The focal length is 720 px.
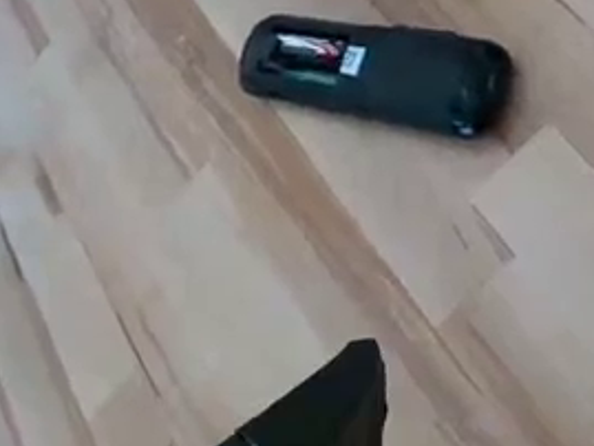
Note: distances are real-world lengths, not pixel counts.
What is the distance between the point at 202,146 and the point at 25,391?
167 mm

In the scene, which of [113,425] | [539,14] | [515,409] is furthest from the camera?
[113,425]

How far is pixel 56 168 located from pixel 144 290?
11.0 cm

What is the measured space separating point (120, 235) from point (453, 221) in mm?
194

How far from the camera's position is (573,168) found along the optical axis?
26.0cm

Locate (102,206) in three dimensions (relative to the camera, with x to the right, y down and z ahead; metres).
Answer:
(-0.102, -0.008, 0.418)

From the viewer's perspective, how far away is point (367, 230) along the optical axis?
1.018 ft

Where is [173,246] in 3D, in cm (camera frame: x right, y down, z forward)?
(-5.9, 1.2, 37.8)

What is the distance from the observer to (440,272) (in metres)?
0.284

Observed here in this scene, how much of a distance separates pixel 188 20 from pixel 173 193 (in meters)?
0.097

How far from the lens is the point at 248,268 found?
1.132 ft

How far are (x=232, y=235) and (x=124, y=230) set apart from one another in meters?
0.075

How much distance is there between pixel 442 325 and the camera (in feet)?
0.912

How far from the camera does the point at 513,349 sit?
258mm

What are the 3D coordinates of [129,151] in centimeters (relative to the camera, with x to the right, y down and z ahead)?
(-8.7, -3.8, 41.5)

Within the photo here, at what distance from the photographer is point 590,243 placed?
249 millimetres

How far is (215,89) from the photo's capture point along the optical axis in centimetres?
38.6

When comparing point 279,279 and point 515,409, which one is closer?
point 515,409

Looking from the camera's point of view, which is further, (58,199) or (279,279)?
(58,199)

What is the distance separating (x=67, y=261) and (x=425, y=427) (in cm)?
23.7

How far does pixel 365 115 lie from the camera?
31.2cm

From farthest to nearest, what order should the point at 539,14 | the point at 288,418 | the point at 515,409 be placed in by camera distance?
the point at 539,14, the point at 515,409, the point at 288,418

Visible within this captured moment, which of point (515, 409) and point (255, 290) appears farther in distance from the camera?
point (255, 290)
